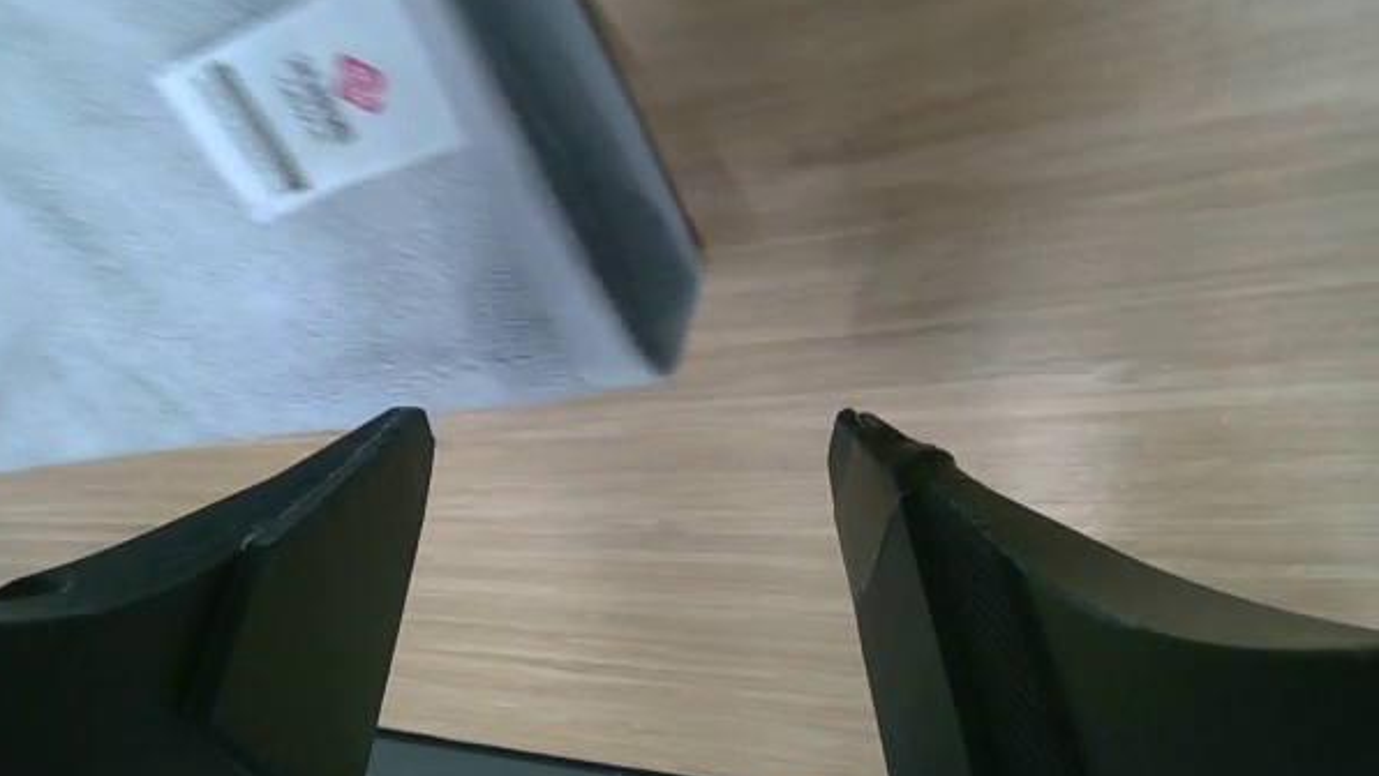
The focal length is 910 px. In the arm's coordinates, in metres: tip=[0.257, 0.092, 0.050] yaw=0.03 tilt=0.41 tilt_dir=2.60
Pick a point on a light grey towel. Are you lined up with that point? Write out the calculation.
Light grey towel: at (98, 301)
Spot straight below the gripper: (677, 332)
Gap right in the picture ≈ -0.155 m
Gap up in the picture ≈ -0.033 m, ignoring height (the point only appears above the landing spot because of the viewpoint)
Picture right, in the arm's axes = (cos(yaw), sin(yaw)) = (cos(0.03), sin(0.03)) = (1.000, 0.030)
Picture up, in the arm's axes = (-sin(yaw), cos(yaw)) = (-0.030, 1.000)
Move = gap right * picture right + gap up * picture up = -0.155 * (1.000, 0.030) + (-0.033) * (-0.030, 1.000) = (-0.154, -0.038) m
New position = tip + move = (0.257, 0.092) + (-0.154, -0.038) = (0.103, 0.054) m
Length of the move = sqrt((-0.154)^2 + (-0.038)^2) = 0.159 m
Lined up (within 0.02 m)? 0.159 >= 0.02, so no
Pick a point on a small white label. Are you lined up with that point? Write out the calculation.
Small white label: at (319, 100)
Spot straight below the gripper: (677, 332)
Gap right in the picture ≈ -0.071 m
Gap up in the picture ≈ 0.035 m
Picture right, in the arm's axes = (cos(yaw), sin(yaw)) = (cos(0.03), sin(0.03)) = (1.000, 0.030)
Picture up, in the arm's axes = (-sin(yaw), cos(yaw)) = (-0.030, 1.000)
Move = gap right * picture right + gap up * picture up = -0.071 * (1.000, 0.030) + 0.035 * (-0.030, 1.000) = (-0.072, 0.033) m
New position = tip + move = (0.257, 0.092) + (-0.072, 0.033) = (0.185, 0.125) m
Length of the move = sqrt((-0.072)^2 + 0.033^2) = 0.079 m
Lined up (within 0.02 m)? 0.079 >= 0.02, so no
